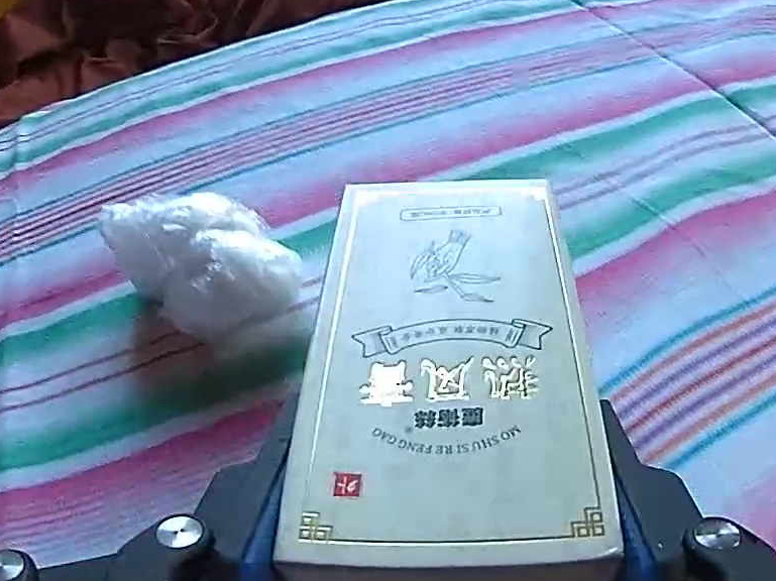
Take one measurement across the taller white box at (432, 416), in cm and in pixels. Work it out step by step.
Real size ~ 5.0 cm
Endpoints: (295, 421), (599, 412)
Apparent size = sqrt((599 - 295)**2 + (421 - 412)**2) = 304 px
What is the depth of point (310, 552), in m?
0.081
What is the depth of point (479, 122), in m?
0.259
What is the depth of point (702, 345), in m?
0.168
